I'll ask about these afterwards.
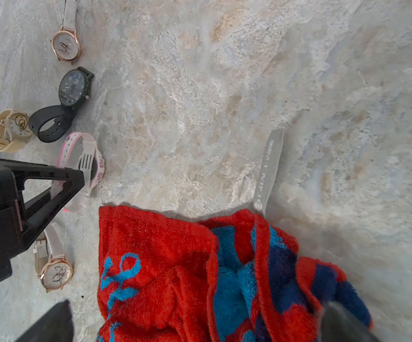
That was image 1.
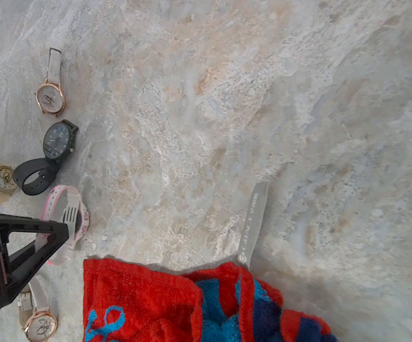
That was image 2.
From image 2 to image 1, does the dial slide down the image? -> no
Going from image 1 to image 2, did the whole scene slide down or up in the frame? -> down
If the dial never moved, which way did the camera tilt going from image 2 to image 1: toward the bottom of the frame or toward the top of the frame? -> toward the bottom of the frame
